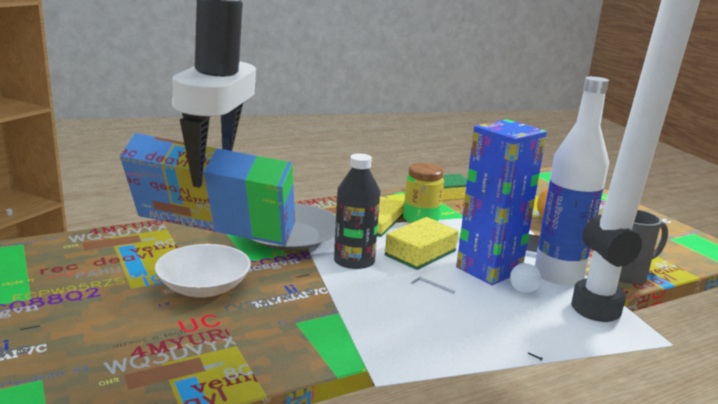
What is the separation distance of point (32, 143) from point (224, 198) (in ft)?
5.001

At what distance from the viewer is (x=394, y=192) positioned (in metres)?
1.303

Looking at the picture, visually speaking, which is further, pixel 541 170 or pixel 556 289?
pixel 541 170

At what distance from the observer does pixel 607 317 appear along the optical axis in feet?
2.901

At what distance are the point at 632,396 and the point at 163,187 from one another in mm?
1524

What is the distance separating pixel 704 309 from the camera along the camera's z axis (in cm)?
223.3

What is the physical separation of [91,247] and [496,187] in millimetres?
611

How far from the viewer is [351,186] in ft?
3.120

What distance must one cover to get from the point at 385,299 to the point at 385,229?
22.3cm

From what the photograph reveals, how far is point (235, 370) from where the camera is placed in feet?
2.447

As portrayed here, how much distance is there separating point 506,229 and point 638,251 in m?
0.175

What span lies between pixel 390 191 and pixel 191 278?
1.633 ft

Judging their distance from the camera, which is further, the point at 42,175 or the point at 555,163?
the point at 42,175

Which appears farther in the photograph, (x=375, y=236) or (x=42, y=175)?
(x=42, y=175)

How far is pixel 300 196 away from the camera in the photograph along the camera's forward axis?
295.8cm

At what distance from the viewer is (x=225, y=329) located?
82.1cm

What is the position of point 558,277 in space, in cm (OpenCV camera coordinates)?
(29.6, 11.3, 98.1)

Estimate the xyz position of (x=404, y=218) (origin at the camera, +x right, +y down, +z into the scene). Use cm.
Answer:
(8.1, 2.9, 118.5)

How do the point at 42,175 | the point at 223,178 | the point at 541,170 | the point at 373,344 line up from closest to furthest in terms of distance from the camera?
the point at 223,178 < the point at 373,344 < the point at 541,170 < the point at 42,175

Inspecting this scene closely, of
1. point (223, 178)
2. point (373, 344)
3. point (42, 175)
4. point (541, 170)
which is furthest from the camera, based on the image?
point (42, 175)

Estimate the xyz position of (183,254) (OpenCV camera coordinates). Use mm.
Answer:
(-252, 75, 945)

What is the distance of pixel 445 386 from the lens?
1755 mm

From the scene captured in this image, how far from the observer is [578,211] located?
93.9cm
